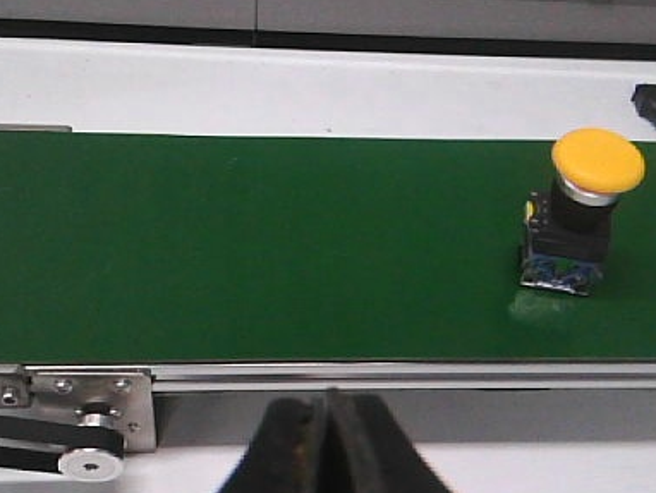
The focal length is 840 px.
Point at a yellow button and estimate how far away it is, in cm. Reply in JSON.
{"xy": [596, 160], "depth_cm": 36.2}
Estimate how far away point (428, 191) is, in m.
0.44
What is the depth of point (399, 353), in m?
0.37
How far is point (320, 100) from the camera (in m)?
0.59
